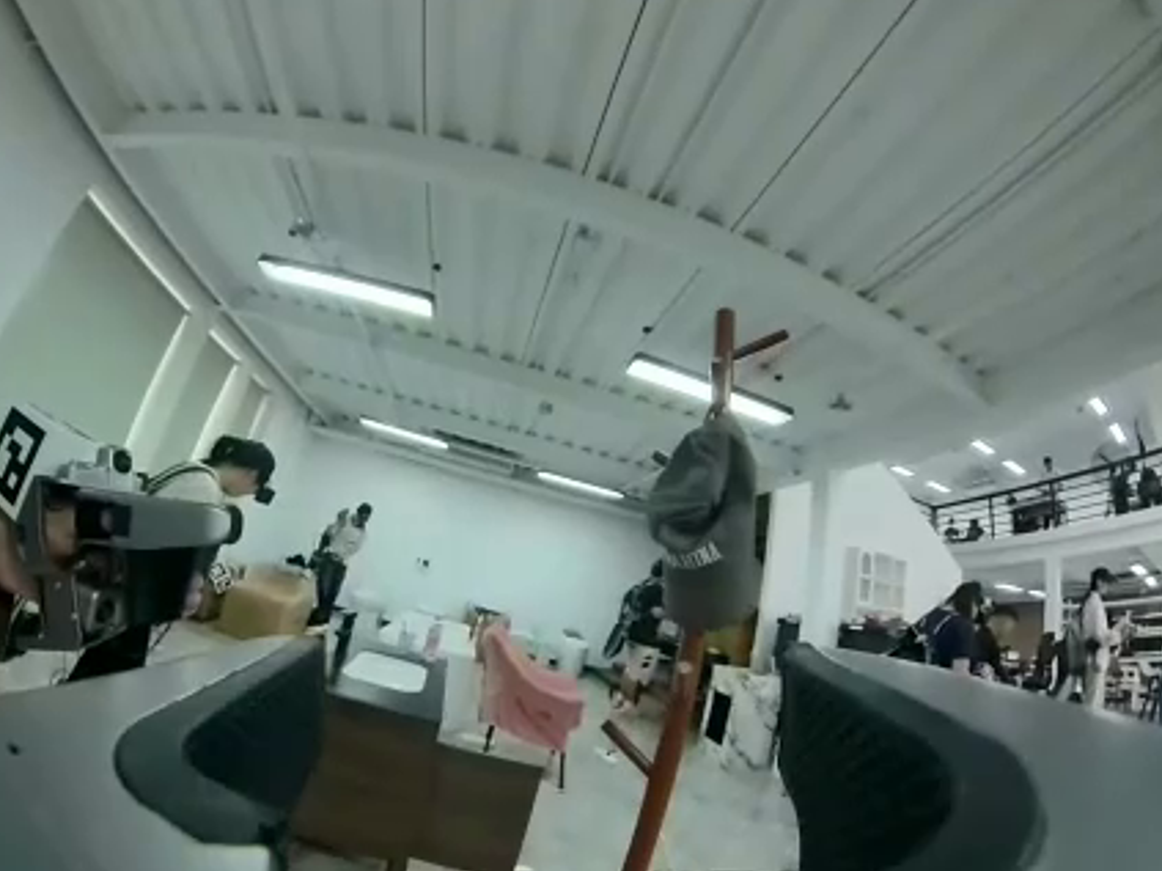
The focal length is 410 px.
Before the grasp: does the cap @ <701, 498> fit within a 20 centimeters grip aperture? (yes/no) Yes
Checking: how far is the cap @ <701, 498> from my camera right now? From where the picture was taken, the cap @ <701, 498> is about 46.8 centimeters away.
